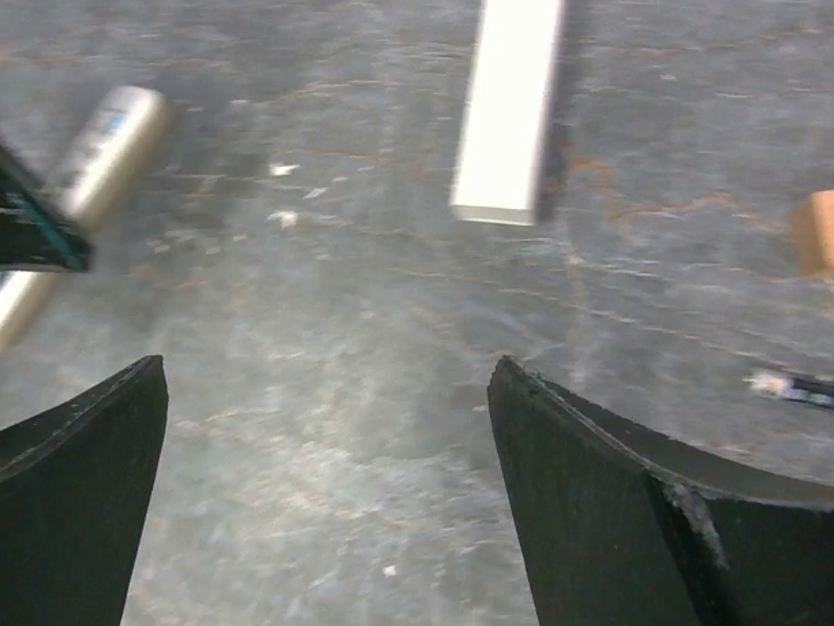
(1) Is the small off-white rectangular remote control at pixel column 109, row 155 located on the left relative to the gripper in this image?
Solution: Yes.
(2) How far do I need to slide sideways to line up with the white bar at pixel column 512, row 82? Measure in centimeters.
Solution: 6.9cm right.
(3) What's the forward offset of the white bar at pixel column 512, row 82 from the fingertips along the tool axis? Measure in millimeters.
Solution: 124mm.
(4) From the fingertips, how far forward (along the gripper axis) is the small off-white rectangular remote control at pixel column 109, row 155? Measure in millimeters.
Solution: 118mm.
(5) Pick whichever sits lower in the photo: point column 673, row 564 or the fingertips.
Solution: Point column 673, row 564.
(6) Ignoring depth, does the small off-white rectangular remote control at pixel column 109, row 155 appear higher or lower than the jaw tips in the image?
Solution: Higher.
